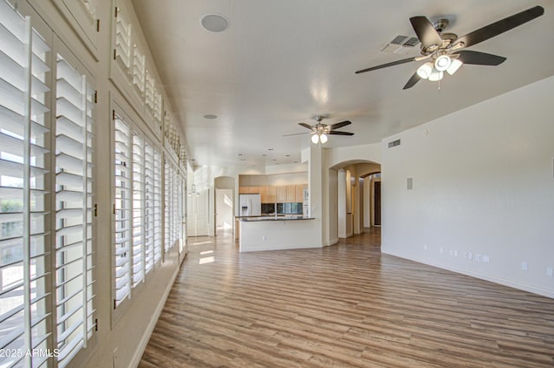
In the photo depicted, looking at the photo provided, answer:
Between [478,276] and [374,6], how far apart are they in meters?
4.99

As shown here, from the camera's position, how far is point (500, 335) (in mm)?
2937

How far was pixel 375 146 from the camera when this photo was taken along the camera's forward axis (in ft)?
26.2

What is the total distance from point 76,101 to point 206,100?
11.3 feet

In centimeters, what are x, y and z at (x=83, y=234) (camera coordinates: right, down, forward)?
(-93, 24, 133)

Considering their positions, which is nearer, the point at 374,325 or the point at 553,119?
the point at 374,325

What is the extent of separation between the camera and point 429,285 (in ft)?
15.2

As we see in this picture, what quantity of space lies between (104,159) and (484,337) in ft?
12.7

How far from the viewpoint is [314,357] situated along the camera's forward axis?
2550mm

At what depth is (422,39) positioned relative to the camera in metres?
2.44

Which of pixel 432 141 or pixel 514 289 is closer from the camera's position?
pixel 514 289

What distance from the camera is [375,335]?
294 centimetres

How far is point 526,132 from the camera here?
4.29 m

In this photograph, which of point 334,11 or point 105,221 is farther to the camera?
point 334,11

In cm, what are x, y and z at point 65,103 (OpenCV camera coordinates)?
(-90, -34, 117)

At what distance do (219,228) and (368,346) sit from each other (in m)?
12.4

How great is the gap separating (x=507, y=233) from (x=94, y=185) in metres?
5.74

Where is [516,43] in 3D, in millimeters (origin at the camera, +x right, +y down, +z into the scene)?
(2624, -1544, 3024)

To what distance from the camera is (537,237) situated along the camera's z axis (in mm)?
4155

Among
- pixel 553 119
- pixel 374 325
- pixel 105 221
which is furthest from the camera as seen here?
pixel 553 119

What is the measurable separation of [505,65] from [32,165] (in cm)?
483

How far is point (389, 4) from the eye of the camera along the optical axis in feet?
7.82

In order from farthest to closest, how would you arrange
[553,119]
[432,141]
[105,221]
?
1. [432,141]
2. [553,119]
3. [105,221]
